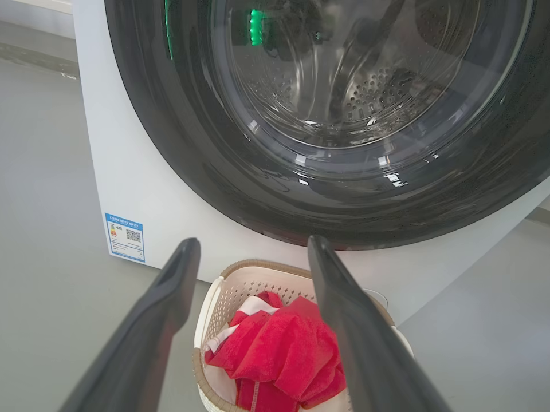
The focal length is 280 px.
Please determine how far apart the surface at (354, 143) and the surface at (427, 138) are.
8.0 cm
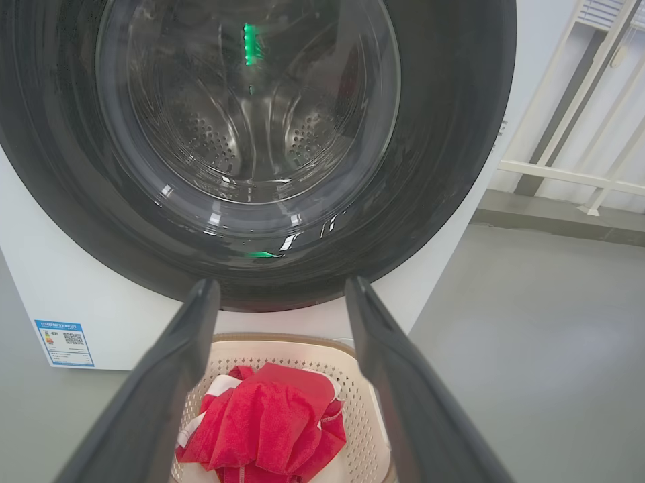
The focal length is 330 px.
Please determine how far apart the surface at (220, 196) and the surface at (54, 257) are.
23.3 cm
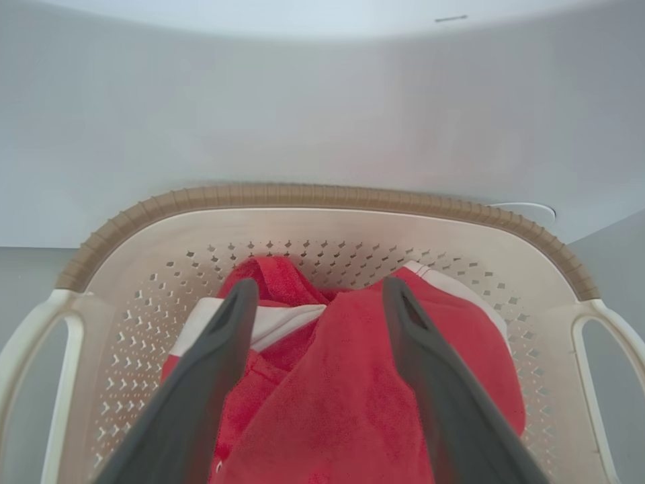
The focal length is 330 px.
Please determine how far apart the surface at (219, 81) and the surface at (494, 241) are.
17.4 cm
